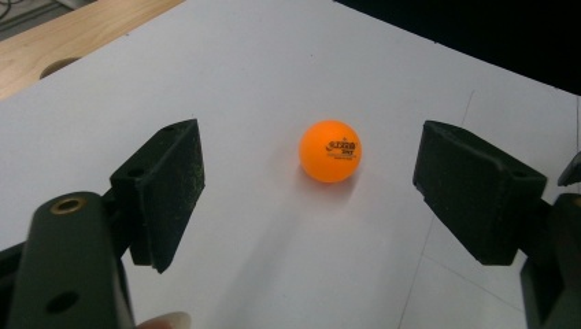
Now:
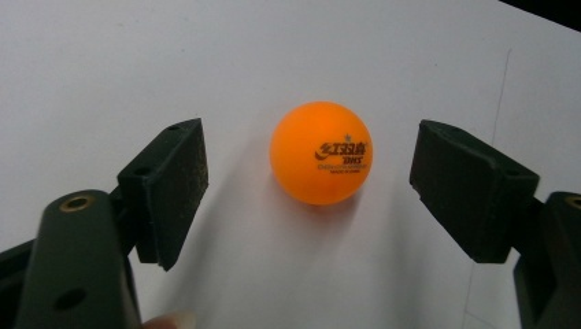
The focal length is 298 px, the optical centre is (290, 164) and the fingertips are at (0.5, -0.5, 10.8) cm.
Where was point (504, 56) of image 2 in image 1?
[468, 96]
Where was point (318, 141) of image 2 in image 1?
[327, 140]
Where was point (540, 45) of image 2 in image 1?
[497, 88]
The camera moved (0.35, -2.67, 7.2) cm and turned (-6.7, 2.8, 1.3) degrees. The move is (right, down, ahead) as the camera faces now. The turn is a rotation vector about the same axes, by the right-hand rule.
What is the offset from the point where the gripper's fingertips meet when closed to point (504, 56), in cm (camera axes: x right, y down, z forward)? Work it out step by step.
In image 1: (468, 96)
Lens distortion: small
Corrected for the turn = (468, 96) rotated by (6.7, -2.8, -1.3) degrees = (453, 57)
Disparity in x = 453 - 504 = -51 px
Pixels from centre = 453 - 290 = 163 px
Depth = (focal length * move right - pixels from centre * move ahead) / disparity = (298 * 0.35 - 163 * 7.2) / (-51) = (104.3 - 1173.6) / (-51) = -1069.3 / (-51) = 21.0 cm
Right of the camera ≈ 15.3 cm
Down from the camera ≈ -7.7 cm
From the fingertips = (right, down, depth) - fingertips = (15.3, -7.7, 21.0) - (0.5, -0.5, 10.8) = (14.8, -7.2, 10.2) cm
Would closing now pinch that exact spot? no
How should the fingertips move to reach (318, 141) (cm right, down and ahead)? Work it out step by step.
In image 1: (327, 140)
Lens distortion: small
Corrected for the turn = (327, 140) rotated by (6.7, -2.8, -1.3) degrees = (312, 104)
Disparity in y = 104 - 141 = -37 px
Pixels from centre = 104 - 164 = -60 px
Depth = (focal length * move down - pixels from centre * move ahead) / disparity = (298 * (-2.67) - (-60) * 7.2) / (-37) = (-795.66 - (-432)) / (-37) = -363.66 / (-37) = 9.8 cm
Right of the camera = (x - centre x) * depth / focal length = (318 - 290) * 9.8 / 298 = 0.9 cm
Down from the camera = (y - centre y) * depth / focal length = (141 - 164) * 9.8 / 298 = -0.8 cm
From the fingertips = (right, down, depth) - fingertips = (0.9, -0.8, 9.8) - (0.5, -0.5, 10.8) = (0.4, -0.3, -1.0) cm
Would closing now pinch that exact spot? yes
